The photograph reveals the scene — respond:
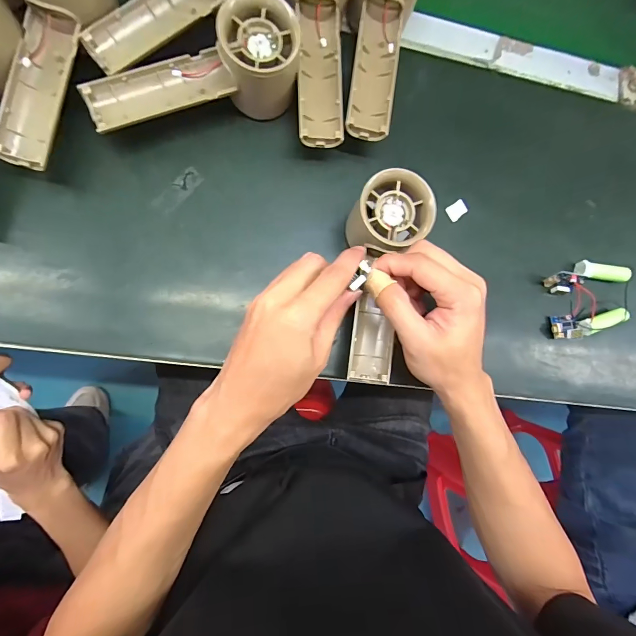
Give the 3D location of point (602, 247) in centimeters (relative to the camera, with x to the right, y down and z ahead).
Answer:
(28.6, -7.0, 35.6)

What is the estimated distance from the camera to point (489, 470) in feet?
0.920

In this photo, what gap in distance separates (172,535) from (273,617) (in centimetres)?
9.7

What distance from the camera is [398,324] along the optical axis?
0.238 m

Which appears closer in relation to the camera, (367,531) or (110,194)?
(110,194)

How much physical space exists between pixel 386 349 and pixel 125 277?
215mm

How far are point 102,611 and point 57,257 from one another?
26.3cm

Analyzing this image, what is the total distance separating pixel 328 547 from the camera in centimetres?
30.2

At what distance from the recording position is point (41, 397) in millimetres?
827

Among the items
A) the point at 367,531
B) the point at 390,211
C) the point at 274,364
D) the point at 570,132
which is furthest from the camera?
the point at 570,132

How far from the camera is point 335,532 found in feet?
1.035

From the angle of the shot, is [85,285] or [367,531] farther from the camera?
[367,531]

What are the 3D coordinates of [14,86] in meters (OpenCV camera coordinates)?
(-0.211, -0.159, 0.256)

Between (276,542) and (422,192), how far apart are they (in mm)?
320

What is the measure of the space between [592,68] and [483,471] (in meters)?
0.409

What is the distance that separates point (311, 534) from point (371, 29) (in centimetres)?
44.1

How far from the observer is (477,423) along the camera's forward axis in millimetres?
263

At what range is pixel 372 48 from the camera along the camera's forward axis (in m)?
0.305

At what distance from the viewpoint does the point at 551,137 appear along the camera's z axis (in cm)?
35.4

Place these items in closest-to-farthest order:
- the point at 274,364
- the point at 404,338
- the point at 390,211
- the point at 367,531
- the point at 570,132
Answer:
1. the point at 274,364
2. the point at 404,338
3. the point at 390,211
4. the point at 367,531
5. the point at 570,132

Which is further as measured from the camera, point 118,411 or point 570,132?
point 118,411

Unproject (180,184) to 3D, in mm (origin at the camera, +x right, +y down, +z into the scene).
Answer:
(-112, -107, 292)

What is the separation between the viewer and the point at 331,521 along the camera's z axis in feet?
1.064
